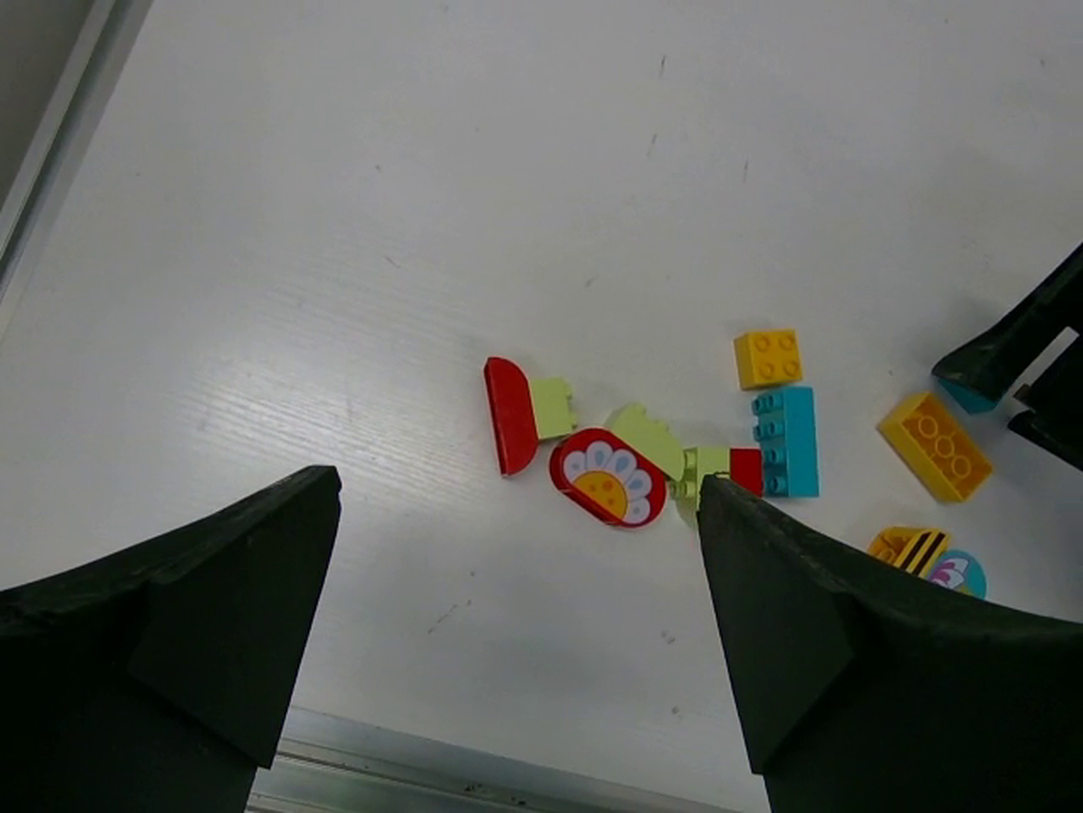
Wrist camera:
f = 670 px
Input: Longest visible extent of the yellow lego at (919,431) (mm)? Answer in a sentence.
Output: A ruler laid along the yellow lego at (919,431) would read about 70 mm.
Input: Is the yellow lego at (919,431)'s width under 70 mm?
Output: yes
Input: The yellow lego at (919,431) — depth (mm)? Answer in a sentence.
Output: From the viewpoint of this photo, the yellow lego at (919,431) is 400 mm away.
